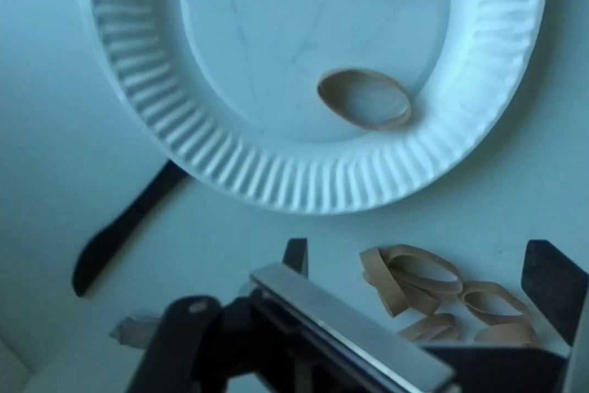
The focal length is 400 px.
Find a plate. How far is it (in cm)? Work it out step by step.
Pixel: (218, 59)
Endpoints: (126, 104), (506, 104)
Span in pixels = 506 - 126 = 380 px
True span ~ 20.1 cm
Distance from the camera = focal length * true span / span in pixels = 400 * 20.1 / 380 = 21.2 cm
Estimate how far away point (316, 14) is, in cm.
21.1
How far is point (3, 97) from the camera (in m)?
0.24
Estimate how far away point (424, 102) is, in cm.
22.7
